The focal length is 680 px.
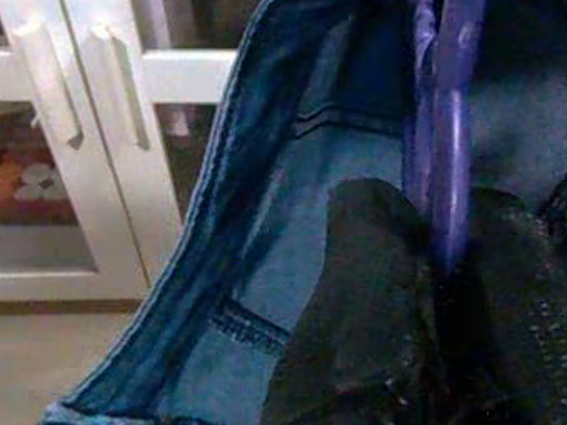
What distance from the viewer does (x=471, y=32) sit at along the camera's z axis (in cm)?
6.9

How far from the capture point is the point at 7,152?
979 mm

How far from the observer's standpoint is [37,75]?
2.223 feet

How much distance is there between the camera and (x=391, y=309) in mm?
65

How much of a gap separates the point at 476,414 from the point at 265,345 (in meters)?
0.096

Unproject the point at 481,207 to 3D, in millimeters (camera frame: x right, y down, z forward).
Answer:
(24, -1, 79)

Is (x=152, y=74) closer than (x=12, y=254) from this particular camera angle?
Yes

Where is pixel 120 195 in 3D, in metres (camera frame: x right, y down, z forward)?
(-0.186, -0.021, 0.819)

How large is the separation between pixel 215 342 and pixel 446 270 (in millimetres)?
88

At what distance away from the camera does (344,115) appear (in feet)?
0.491

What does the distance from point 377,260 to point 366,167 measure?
0.081 metres

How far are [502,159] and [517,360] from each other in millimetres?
89

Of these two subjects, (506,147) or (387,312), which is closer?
(387,312)

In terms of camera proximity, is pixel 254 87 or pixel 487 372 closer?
pixel 487 372

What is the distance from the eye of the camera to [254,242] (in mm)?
157

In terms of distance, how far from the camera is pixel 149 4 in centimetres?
65.7

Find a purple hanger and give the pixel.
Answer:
(464, 4)

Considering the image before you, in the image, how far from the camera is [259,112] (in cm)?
14.5
